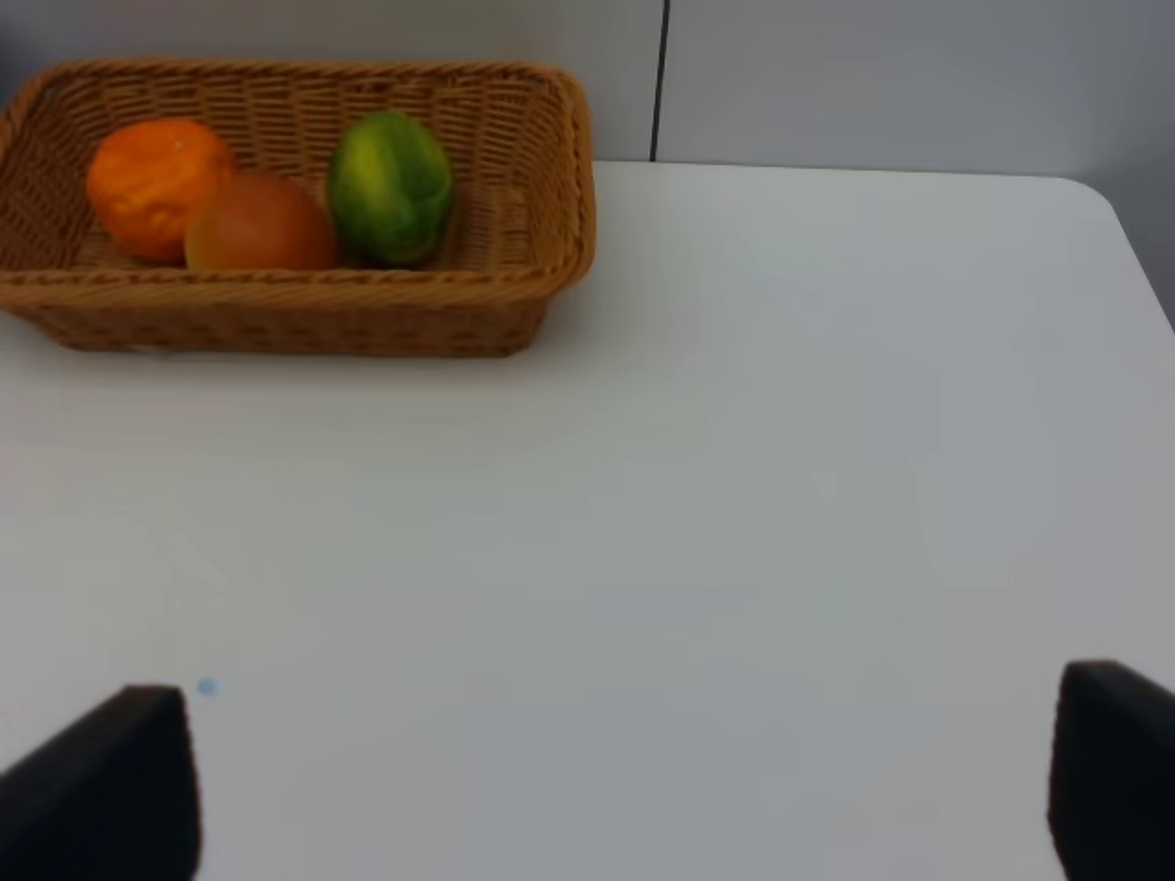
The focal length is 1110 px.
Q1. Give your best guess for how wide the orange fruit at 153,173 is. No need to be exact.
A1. 6 cm.

